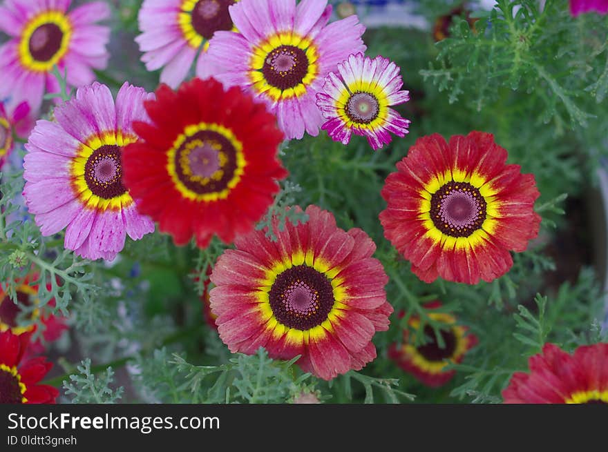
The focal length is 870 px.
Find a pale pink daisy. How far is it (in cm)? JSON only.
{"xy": [86, 172], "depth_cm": 28.7}
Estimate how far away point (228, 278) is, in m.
0.281
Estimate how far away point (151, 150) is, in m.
0.247
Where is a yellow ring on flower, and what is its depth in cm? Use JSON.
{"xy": [293, 331], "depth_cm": 29.0}
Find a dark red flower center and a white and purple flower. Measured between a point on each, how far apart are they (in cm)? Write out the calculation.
Dark red flower center: pixel (301, 297), depth ≈ 29.1 cm
White and purple flower: pixel (363, 101), depth ≈ 27.2 cm
Offset across the image ≈ 6.6 cm
Depth offset = 29.1 - 27.2 = 1.9 cm
Straight-line distance = sqrt(offset across the image^2 + depth offset^2) = sqrt(6.6^2 + 1.9^2) = 6.9 cm
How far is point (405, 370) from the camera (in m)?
0.384
